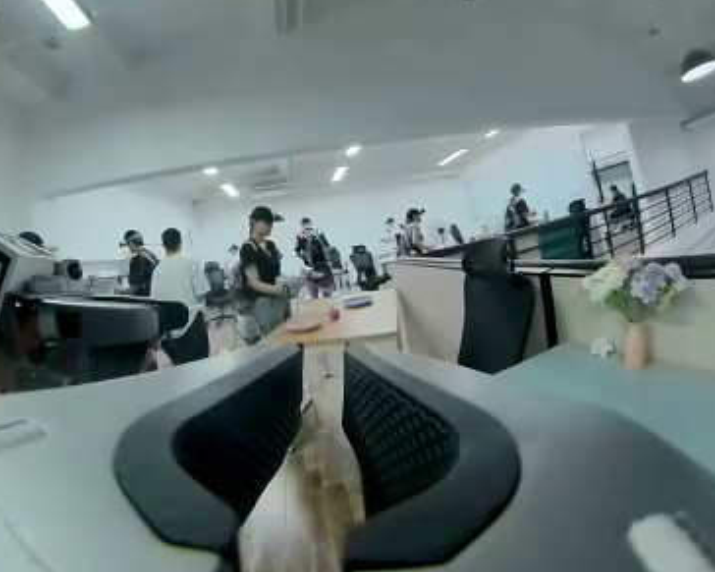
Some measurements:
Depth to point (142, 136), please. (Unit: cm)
roughly 202.8 centimeters
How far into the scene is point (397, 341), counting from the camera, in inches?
roughly 63.3 inches
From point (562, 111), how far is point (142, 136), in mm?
roughly 4661 millimeters
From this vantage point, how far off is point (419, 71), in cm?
roughly 234.9 centimeters
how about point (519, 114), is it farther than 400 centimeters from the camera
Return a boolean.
false
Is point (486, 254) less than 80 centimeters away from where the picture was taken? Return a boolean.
false
